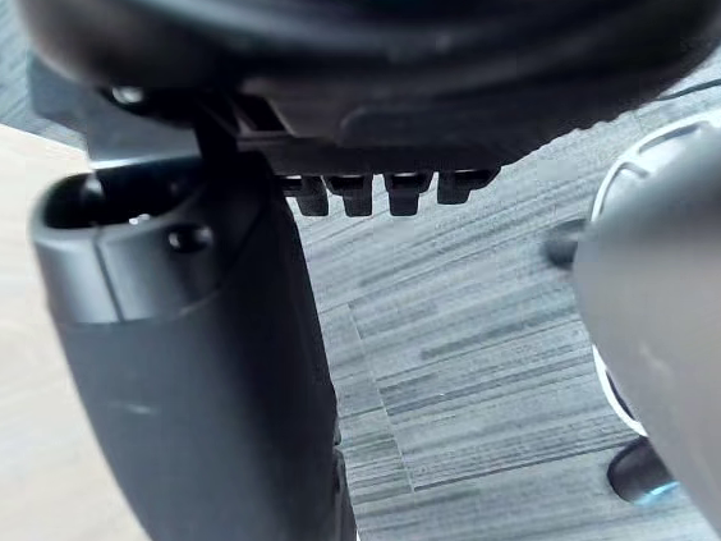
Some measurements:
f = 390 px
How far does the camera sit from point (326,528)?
approx. 82 mm
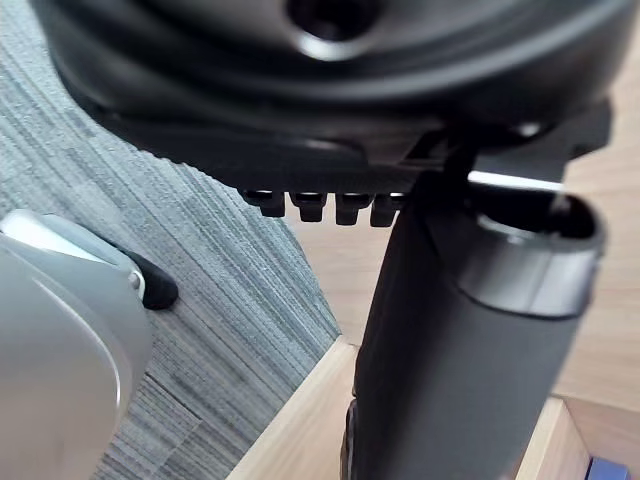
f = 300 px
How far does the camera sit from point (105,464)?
approx. 471 mm
